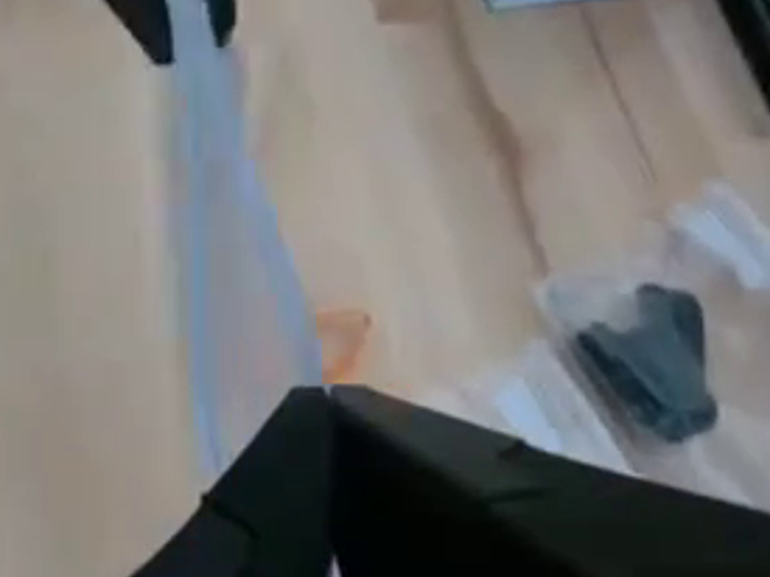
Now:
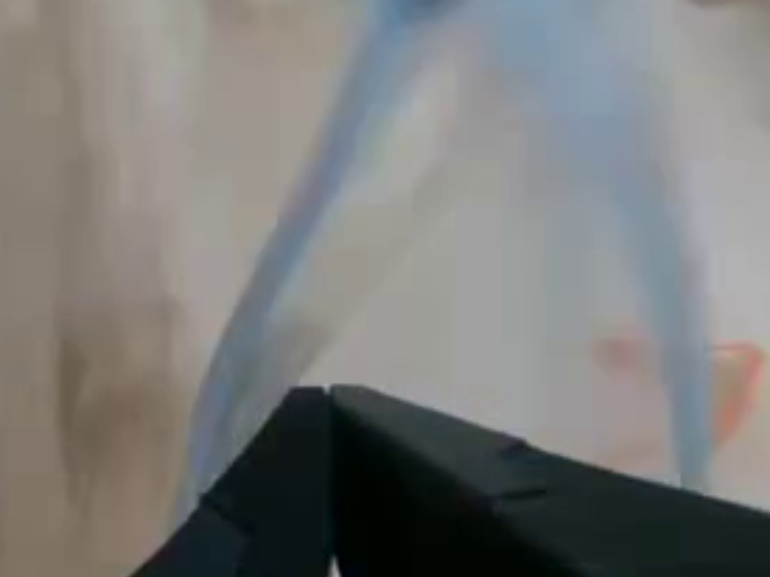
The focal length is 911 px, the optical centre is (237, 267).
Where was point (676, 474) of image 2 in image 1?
hidden
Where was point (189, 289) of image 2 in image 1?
out of view
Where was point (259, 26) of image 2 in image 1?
[24, 14]
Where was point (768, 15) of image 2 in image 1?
[434, 36]
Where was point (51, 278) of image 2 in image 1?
out of view
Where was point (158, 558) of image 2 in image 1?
on the gripper
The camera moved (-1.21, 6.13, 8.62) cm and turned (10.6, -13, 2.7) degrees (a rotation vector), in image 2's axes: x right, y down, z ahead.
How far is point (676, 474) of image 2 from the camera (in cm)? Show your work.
Match in image 1: hidden, so can't triangulate
Estimated depth ~ 26.2 cm
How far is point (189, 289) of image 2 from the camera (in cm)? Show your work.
Match in image 1: out of view, so can't triangulate
Estimated depth ~ 29.4 cm
